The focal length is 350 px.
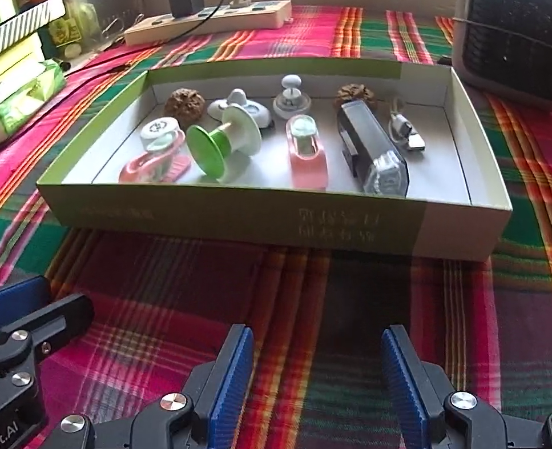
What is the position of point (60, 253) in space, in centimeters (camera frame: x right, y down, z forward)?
(-13.0, 1.5, 18.2)

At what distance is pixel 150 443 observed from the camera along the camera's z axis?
0.061m

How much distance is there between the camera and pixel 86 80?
386 mm

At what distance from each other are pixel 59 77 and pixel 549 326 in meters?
0.539

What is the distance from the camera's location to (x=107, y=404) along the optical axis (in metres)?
0.120

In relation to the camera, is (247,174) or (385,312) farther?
(247,174)

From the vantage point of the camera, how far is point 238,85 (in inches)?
10.11

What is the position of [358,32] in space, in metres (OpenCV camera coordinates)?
(0.095, -0.240, 0.381)

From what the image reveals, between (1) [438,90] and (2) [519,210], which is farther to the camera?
(1) [438,90]

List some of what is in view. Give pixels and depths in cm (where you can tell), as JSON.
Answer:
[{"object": "pink clip", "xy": [154, 162], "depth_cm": 18.5}, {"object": "power strip", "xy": [212, 25], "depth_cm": 42.5}, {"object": "grey heater", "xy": [522, 28], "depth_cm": 19.1}, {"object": "black flashlight", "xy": [371, 148], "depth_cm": 16.1}, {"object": "white round cap", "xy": [160, 130], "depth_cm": 21.3}, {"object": "small cable plug", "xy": [405, 130]}]

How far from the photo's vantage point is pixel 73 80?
40.2cm

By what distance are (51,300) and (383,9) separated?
0.618m

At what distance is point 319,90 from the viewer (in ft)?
0.807

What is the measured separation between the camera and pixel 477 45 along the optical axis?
225 mm

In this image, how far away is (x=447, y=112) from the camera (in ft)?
0.718

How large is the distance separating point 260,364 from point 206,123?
0.579 ft

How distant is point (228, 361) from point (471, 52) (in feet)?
0.939

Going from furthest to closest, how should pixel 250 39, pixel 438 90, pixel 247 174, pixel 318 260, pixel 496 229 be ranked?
pixel 250 39 → pixel 438 90 → pixel 247 174 → pixel 318 260 → pixel 496 229
